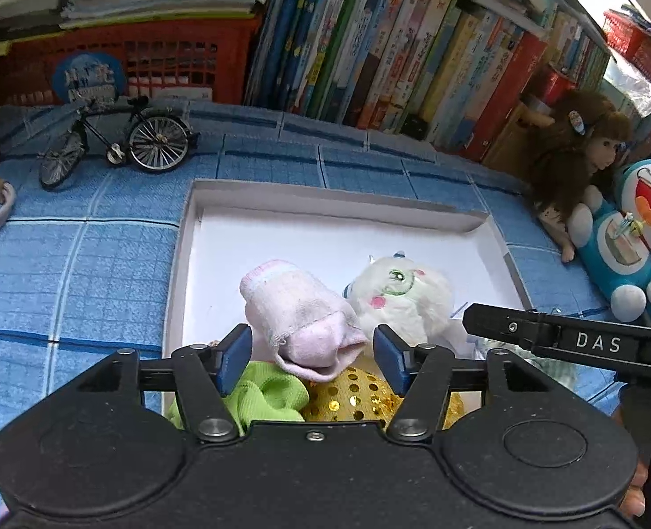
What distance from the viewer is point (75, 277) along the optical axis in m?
0.20

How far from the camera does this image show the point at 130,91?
280 millimetres

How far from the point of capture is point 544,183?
15.79 inches

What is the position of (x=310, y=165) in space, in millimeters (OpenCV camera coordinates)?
(-16, -106, 345)

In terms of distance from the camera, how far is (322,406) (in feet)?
0.58

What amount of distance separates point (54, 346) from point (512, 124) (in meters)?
0.59

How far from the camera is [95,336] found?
0.18 meters

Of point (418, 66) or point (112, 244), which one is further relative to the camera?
point (418, 66)

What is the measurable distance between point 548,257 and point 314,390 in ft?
1.25

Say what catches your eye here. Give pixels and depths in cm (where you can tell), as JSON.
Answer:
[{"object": "blue plush", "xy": [628, 246]}, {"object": "red crate", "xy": [139, 64], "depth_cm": 26.1}, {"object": "green cloth", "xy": [268, 393]}, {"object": "model bicycle", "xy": [117, 144], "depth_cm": 25.8}, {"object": "doll", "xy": [575, 157], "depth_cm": 35.6}, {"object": "pink sock", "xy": [299, 313], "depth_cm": 16.6}]

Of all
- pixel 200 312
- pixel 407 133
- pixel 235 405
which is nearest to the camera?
pixel 235 405

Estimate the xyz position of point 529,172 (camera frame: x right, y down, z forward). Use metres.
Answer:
(0.308, -0.134, 0.416)

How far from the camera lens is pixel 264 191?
0.867 ft

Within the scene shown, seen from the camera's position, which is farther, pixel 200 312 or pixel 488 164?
pixel 488 164

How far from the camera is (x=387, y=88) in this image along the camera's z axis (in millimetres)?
390

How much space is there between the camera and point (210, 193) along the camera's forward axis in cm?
25.4

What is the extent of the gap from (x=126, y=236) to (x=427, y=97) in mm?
413

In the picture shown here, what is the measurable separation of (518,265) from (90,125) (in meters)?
0.50
